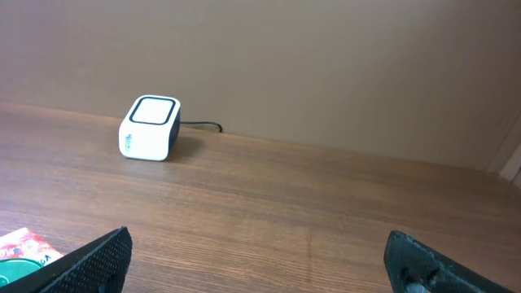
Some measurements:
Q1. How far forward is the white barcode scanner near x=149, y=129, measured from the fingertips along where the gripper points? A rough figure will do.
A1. 14 in

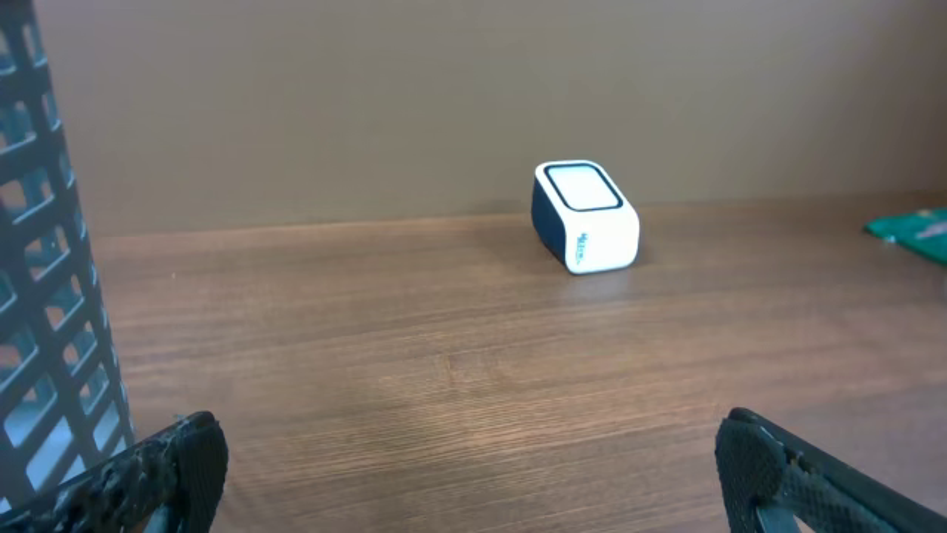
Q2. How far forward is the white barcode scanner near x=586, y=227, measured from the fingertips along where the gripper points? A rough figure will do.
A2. 16 in

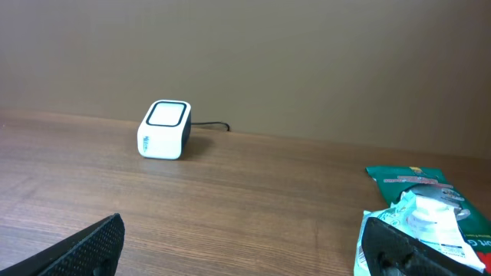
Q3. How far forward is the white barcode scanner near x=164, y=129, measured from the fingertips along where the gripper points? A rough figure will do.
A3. 15 in

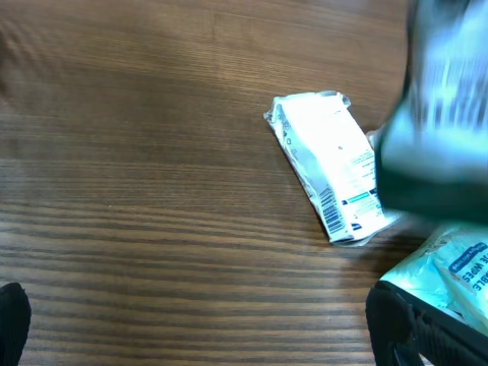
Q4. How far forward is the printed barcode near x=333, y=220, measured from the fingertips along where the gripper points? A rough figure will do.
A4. 5 in

